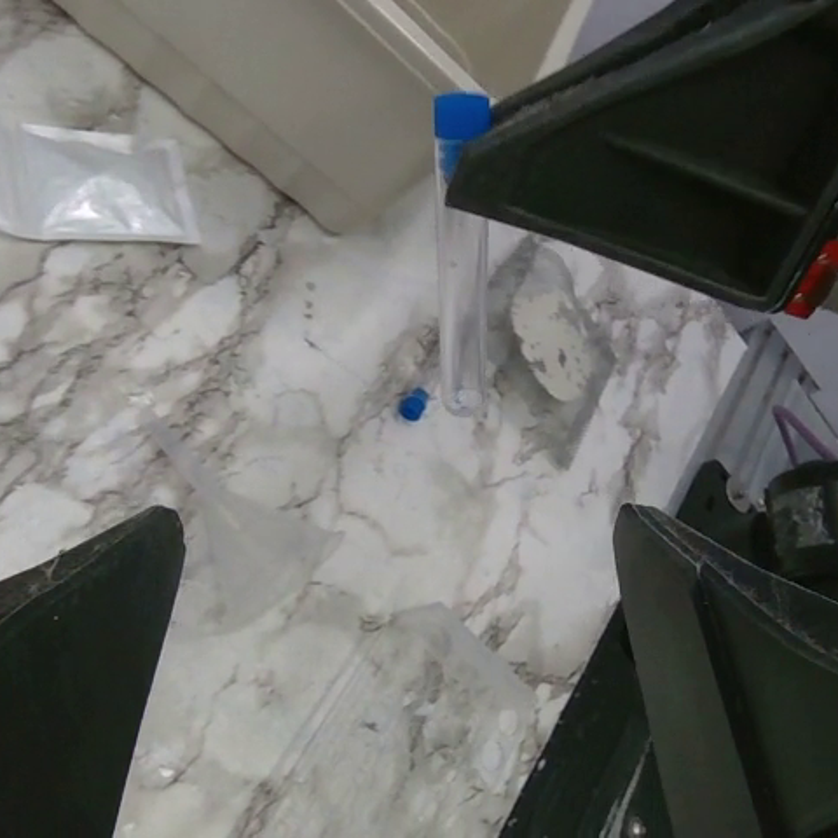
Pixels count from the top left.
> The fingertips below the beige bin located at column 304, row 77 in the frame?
yes
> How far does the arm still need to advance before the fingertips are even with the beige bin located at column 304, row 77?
about 26.8 centimeters
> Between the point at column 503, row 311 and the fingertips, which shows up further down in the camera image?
the fingertips
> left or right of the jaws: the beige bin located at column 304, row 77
left
